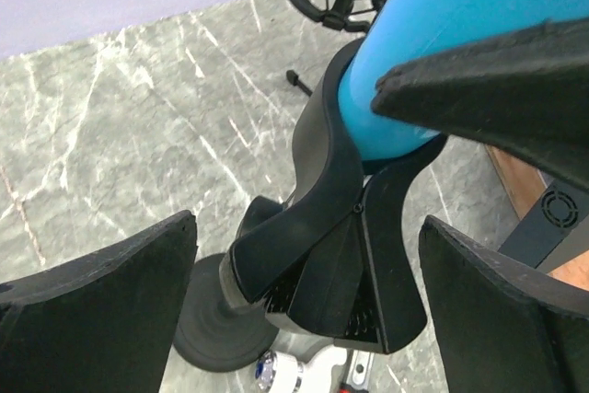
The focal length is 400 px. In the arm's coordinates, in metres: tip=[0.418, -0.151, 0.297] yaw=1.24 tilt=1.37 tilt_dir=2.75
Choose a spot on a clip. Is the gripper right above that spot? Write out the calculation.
Clip: pixel (340, 246)
Where the gripper would land: (307, 221)
Offset right in the image ≈ 0.000 m
Offset up in the image ≈ -0.020 m
Image right, in the arm's axes = (cos(yaw), sin(yaw)) = (cos(1.24), sin(1.24)) = (0.325, 0.946)
Image up, in the arm's axes = (-sin(yaw), cos(yaw)) = (-0.946, 0.325)
Move = offset right × image right + offset up × image up = 0.000 × (0.325, 0.946) + (-0.020) × (-0.946, 0.325) = (0.019, -0.007) m
Goal = tip + move = (0.418, -0.151) + (0.019, -0.007) = (0.437, -0.158) m
Distance to move = √(0.019² + (-0.007)²) = 0.02025 m
Lined up (within 0.02 m)? 0.02025 ≥ 0.02, so no
